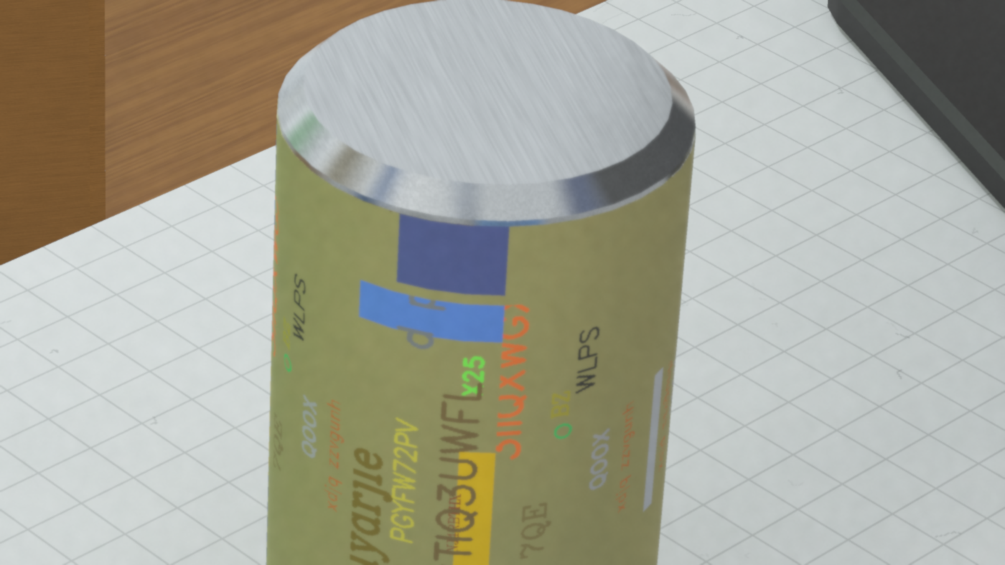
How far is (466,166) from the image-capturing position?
609mm

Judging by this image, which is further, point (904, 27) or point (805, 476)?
point (904, 27)

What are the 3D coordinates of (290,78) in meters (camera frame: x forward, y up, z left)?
(0.634, 0.032, 0.034)

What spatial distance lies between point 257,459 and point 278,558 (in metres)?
0.090

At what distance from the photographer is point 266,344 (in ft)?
2.574

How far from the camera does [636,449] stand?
2.110 feet

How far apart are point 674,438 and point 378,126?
165mm

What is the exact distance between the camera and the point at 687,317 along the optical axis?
0.800 m

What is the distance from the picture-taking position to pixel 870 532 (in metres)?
0.742

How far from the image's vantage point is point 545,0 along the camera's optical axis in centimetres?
221.9

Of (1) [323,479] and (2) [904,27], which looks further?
(2) [904,27]

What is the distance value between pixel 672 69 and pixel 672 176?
26.7 centimetres

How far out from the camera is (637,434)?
2.104 ft

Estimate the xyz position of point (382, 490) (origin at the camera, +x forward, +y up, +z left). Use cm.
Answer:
(63.4, -3.3, 1.9)

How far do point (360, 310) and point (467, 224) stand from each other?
0.085 ft

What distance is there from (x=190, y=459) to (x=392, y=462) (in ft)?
0.416

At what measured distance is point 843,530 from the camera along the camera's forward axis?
742 millimetres

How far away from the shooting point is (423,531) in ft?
2.087

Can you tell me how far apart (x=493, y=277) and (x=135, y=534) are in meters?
0.145

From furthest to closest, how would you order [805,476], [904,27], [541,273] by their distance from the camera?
[904,27] > [805,476] > [541,273]

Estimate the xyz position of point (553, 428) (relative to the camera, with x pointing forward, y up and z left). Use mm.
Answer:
(627, -23, -8)

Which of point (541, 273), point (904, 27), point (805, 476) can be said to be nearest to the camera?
point (541, 273)
